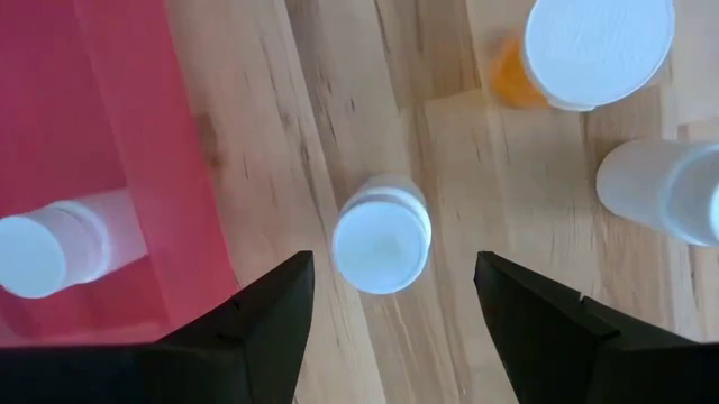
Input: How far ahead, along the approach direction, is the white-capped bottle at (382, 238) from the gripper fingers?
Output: roughly 22 millimetres
